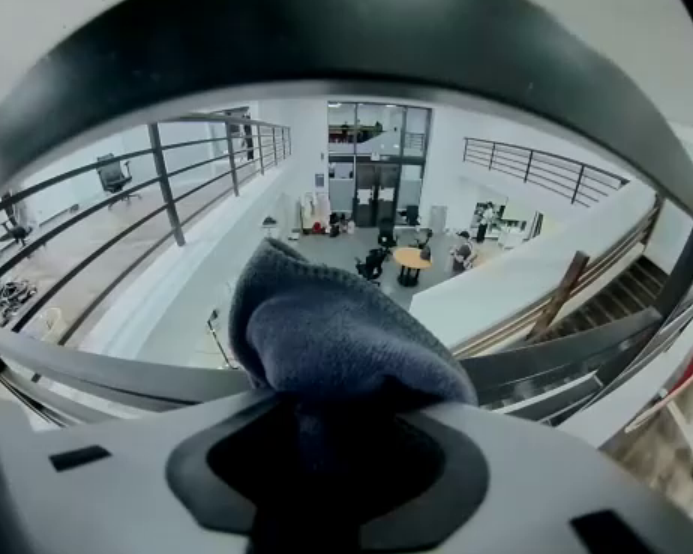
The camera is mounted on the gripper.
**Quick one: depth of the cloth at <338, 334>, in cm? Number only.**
9

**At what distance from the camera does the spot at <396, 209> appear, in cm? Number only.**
850

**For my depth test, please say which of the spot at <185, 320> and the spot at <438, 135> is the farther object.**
spot at <438, 135>

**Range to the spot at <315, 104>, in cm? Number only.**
616

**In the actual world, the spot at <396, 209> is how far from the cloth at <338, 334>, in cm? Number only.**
902

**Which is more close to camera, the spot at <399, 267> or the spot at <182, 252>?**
spot at <182, 252>

